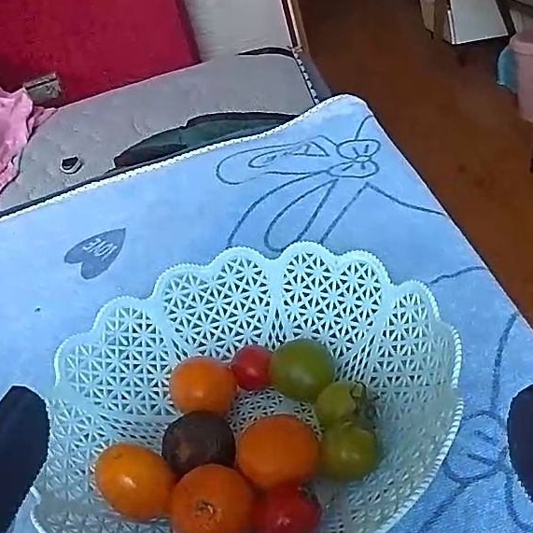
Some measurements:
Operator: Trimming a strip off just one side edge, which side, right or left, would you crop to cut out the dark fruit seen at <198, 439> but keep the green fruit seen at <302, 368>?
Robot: left
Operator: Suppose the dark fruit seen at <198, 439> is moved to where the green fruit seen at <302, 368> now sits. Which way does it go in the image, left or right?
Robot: right
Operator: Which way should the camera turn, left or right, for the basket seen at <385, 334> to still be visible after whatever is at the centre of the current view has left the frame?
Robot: right
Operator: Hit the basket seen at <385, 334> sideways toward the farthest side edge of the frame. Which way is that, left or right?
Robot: left
